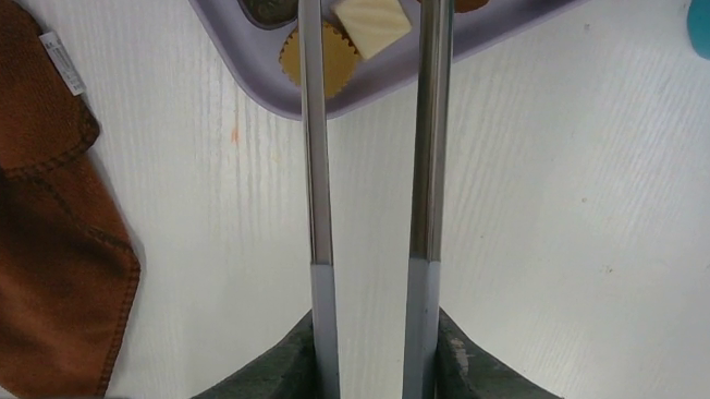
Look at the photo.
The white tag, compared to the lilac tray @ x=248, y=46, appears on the left side in the image.
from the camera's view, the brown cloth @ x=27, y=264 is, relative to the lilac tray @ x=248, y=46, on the left.
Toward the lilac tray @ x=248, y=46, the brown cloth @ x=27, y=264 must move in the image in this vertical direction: up.
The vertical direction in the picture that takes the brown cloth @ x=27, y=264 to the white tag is up.
